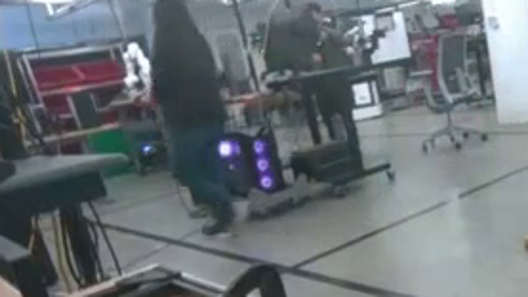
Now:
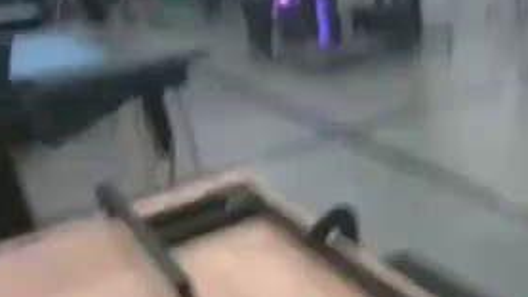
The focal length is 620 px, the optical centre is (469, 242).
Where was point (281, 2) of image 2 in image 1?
[220, 153]
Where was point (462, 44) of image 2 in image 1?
[402, 175]
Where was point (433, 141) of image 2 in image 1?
[383, 264]
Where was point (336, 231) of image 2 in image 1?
[256, 293]
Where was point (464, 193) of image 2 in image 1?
out of view
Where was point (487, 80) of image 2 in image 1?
[430, 203]
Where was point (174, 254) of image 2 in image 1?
out of view
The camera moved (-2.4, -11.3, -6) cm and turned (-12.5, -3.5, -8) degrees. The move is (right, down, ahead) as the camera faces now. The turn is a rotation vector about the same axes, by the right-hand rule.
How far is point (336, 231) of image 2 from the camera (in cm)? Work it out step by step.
In image 1: (256, 293)
Lens distortion: small
Corrected for the turn = (256, 293) rotated by (12.5, 3.5, 8) degrees = (300, 130)
Shift in y = 130 - 231 = -101 px
Pixels from centre = 130 - 242 = -112 px
Depth = (focal length * move down - pixels from centre * move ahead) / shift = (620 * (-11.3) - (-112) * (-6)) / (-101) = (-7006 - 672) / (-101) = -7678 / (-101) = 76.0 cm
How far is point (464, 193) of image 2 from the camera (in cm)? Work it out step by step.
In image 1: out of view, so can't triangulate
Depth by eye: about 275.9 cm
